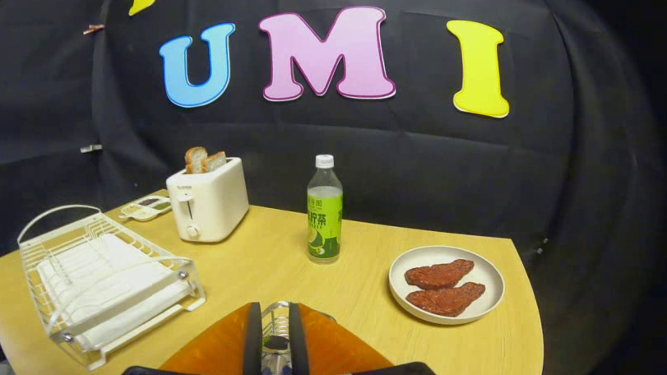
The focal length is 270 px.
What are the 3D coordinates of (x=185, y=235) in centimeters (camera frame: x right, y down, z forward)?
(-32.2, 12.2, 51.9)

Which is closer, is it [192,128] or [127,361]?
[127,361]

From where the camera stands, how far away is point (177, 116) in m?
0.782

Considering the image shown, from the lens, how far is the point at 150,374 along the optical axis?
48 millimetres

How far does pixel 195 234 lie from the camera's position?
503 millimetres

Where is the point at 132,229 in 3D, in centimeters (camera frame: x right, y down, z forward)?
(-53.9, 12.8, 57.3)

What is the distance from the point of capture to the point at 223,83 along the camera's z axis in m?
0.711

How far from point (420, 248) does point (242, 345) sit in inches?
17.07

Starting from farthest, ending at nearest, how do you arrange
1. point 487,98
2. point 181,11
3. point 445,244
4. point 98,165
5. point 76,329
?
point 98,165 → point 181,11 → point 487,98 → point 445,244 → point 76,329

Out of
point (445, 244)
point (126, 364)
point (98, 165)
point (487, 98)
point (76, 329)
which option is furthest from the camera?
point (98, 165)

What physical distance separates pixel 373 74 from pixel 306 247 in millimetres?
503

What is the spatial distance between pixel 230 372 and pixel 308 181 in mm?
693

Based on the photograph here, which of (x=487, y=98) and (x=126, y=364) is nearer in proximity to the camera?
(x=126, y=364)

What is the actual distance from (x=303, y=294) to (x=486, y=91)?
68.0cm

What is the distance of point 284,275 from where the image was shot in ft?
1.453

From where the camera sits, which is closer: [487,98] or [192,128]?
[487,98]

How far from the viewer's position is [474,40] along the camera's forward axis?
1.748ft

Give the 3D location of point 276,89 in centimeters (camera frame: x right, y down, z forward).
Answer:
(-14.5, -31.3, 68.6)

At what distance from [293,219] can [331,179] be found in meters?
0.273

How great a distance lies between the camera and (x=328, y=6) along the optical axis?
57.9cm

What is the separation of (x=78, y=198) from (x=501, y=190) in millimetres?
1594

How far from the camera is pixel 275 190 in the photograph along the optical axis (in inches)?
30.89

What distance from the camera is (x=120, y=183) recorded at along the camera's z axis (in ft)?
3.057
